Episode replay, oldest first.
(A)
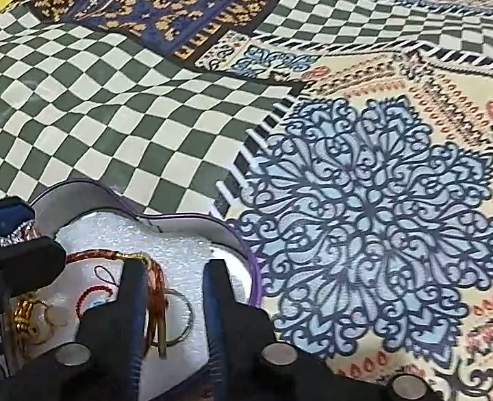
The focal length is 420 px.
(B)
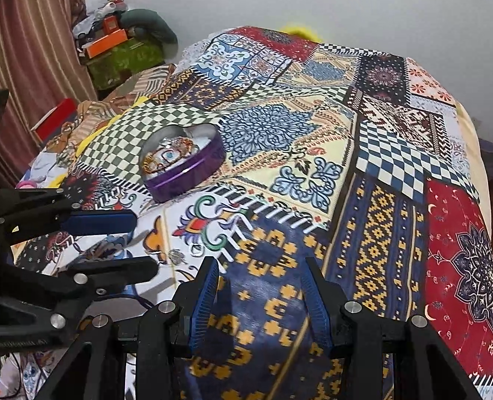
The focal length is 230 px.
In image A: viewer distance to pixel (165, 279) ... 153 millimeters
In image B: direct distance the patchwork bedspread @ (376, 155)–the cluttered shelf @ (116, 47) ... 1609 millimeters
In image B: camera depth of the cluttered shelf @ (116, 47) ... 1061 millimeters
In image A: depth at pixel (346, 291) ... 161 millimeters
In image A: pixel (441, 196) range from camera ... 174 millimeters
